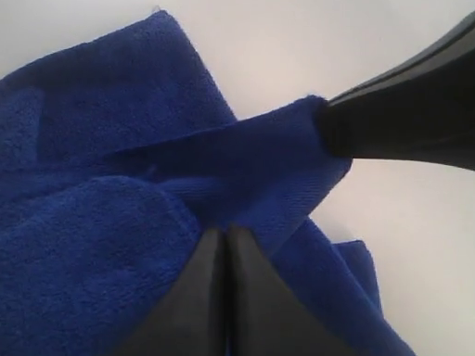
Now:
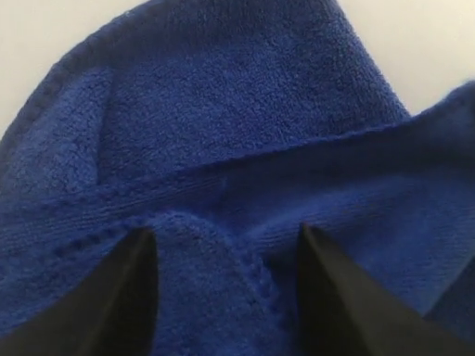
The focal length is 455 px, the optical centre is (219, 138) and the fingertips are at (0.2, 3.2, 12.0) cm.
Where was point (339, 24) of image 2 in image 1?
[207, 80]
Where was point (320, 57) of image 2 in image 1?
[195, 100]
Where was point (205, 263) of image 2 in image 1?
[146, 206]
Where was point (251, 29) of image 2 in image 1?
[148, 76]
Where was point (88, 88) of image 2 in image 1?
[27, 99]
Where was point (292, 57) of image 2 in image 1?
[176, 98]
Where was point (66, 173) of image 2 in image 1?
[13, 152]
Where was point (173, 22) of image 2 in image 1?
[92, 62]
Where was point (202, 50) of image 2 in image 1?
[112, 87]
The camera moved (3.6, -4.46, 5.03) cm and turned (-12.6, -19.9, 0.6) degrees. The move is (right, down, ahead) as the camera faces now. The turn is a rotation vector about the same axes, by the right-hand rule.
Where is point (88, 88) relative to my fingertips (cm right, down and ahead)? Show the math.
In image 1: (27, 99)
Lens distortion: small
With the camera's turn undone = (27, 99) rotated by (12.6, 19.9, -0.6) degrees = (191, 2)
Disparity in x = 191 − 88 = 103 px
Pixels from centre = 191 − 219 = -28 px
Depth = (focal length × move right − pixels from centre × move ahead) ÷ disparity = (455 × 3.6 − (-28) × 5.03) ÷ 103 = (1638 − (-140.84)) ÷ 103 = 1778.84 ÷ 103 = 17.3 cm
Right of the camera = (x − centre x) × depth ÷ focal length = (88 − 219) × 17.3 ÷ 455 = -5.0 cm
Down from the camera = (y − centre y) × depth ÷ focal length = (88 − 138) × 17.3 ÷ 455 = -1.9 cm
Offset = (right, down, depth) − fingertips = (-5.0, -1.9, 17.3) − (0.2, 3.2, 12.0) = (-5.2, -5.1, 5.3) cm
Would closing now pinch that exact spot? no
